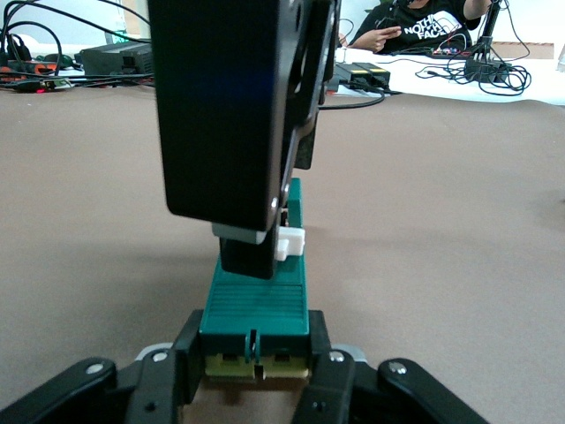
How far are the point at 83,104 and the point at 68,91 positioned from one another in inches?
4.05

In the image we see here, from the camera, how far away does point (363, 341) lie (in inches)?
6.42

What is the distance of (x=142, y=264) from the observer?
8.17 inches

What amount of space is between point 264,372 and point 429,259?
5.19 inches

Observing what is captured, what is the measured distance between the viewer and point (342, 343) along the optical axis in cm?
16.1

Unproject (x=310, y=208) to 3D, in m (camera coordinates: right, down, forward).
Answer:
(0.020, -0.005, 0.266)

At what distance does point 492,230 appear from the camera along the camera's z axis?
9.65 inches

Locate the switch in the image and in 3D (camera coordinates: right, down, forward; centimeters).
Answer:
(255, 296), at (-1.3, 3.4, 14.6)

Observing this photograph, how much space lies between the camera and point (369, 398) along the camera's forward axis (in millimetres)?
106

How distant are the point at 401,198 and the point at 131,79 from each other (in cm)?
53.3

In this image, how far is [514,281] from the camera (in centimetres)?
20.0

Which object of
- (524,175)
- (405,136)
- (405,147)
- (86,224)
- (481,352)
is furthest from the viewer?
(405,136)

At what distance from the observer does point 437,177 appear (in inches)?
12.49

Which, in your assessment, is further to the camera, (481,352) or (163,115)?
(481,352)

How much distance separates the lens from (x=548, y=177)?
12.73 inches

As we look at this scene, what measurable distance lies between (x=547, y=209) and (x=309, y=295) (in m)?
0.22

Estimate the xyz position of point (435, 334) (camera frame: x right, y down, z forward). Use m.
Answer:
(0.074, 0.058, 0.167)

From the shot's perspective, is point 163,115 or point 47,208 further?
point 47,208
